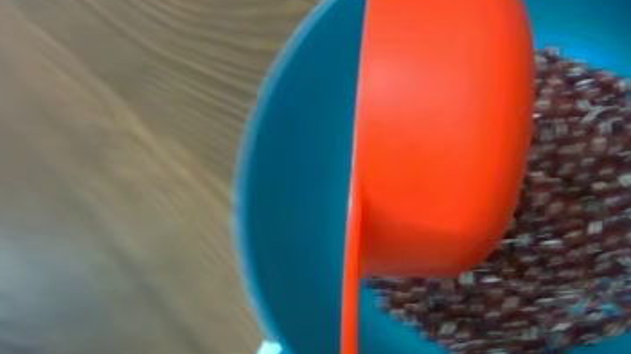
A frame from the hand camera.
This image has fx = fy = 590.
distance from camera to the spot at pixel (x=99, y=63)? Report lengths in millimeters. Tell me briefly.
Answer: Depth: 453 mm.
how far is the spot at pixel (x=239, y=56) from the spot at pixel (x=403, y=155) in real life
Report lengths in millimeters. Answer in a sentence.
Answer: I get 301 mm.
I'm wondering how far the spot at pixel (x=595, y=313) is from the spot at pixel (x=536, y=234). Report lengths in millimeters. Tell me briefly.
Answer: Around 32 mm, point to point.
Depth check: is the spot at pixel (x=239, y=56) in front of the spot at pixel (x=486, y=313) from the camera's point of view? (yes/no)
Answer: no
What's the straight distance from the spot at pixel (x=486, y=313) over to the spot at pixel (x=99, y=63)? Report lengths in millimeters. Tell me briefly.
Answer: Around 363 mm, point to point.
